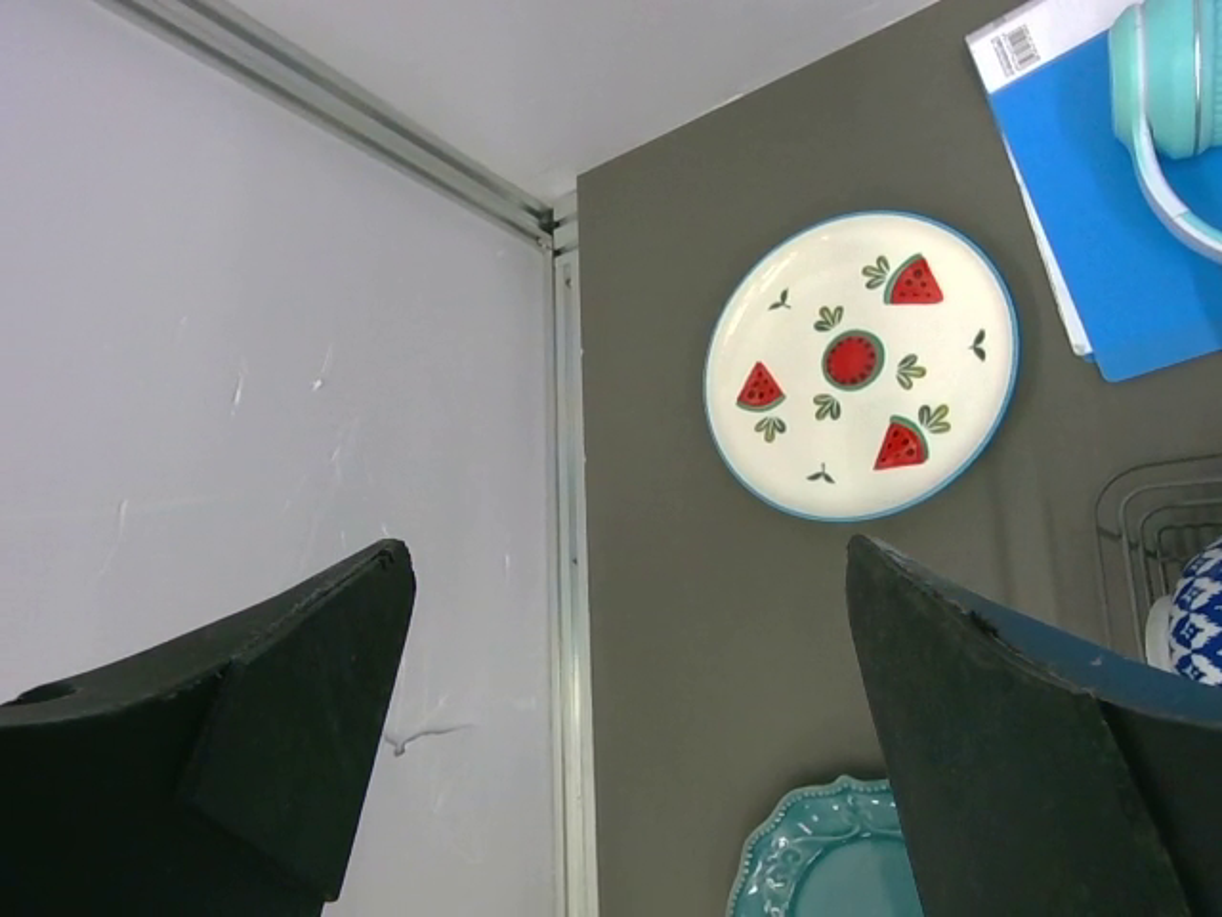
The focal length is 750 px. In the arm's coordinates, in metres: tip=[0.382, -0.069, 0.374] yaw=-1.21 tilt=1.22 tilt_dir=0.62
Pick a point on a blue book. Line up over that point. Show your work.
Blue book: pixel (1142, 295)
Where the gripper would land: (979, 624)
Gap right in the image ≈ 0.104 m
Gap up in the image ≈ 0.171 m
Image right, in the arm's axes = (cos(yaw), sin(yaw)) = (cos(-1.21), sin(-1.21)) = (0.353, -0.936)
Image up, in the arm's axes = (-sin(yaw), cos(yaw)) = (0.936, 0.353)
Move = gap right * image right + gap up * image up = 0.104 * (0.353, -0.936) + 0.171 * (0.936, 0.353) = (0.197, -0.037) m
New position = tip + move = (0.382, -0.069) + (0.197, -0.037) = (0.579, -0.106) m
Distance to move = sqrt(0.197^2 + (-0.037)^2) = 0.200 m
Lined up already (within 0.02 m)? 0.200 >= 0.02, so no
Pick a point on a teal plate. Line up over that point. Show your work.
Teal plate: pixel (829, 854)
Where the gripper would land: (979, 624)
Gap right in the image ≈ -0.098 m
Gap up in the image ≈ -0.133 m
Image right, in the arm's axes = (cos(yaw), sin(yaw)) = (cos(-1.21), sin(-1.21)) = (0.353, -0.936)
Image up, in the arm's axes = (-sin(yaw), cos(yaw)) = (0.936, 0.353)
Move = gap right * image right + gap up * image up = -0.098 * (0.353, -0.936) + (-0.133) * (0.936, 0.353) = (-0.159, 0.045) m
New position = tip + move = (0.382, -0.069) + (-0.159, 0.045) = (0.223, -0.024) m
Distance to move = sqrt((-0.159)^2 + 0.045^2) = 0.165 m
Lined up already (within 0.02 m)? 0.165 >= 0.02, so no
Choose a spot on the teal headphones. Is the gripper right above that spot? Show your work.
Teal headphones: pixel (1165, 42)
Where the gripper would land: (979, 624)
Gap right in the image ≈ 0.129 m
Gap up in the image ≈ 0.262 m
Image right, in the arm's axes = (cos(yaw), sin(yaw)) = (cos(-1.21), sin(-1.21)) = (0.353, -0.936)
Image up, in the arm's axes = (-sin(yaw), cos(yaw)) = (0.936, 0.353)
Move = gap right * image right + gap up * image up = 0.129 * (0.353, -0.936) + 0.262 * (0.936, 0.353) = (0.291, -0.028) m
New position = tip + move = (0.382, -0.069) + (0.291, -0.028) = (0.673, -0.097) m
Distance to move = sqrt(0.291^2 + (-0.028)^2) = 0.292 m
Lined up (within 0.02 m)? 0.292 >= 0.02, so no
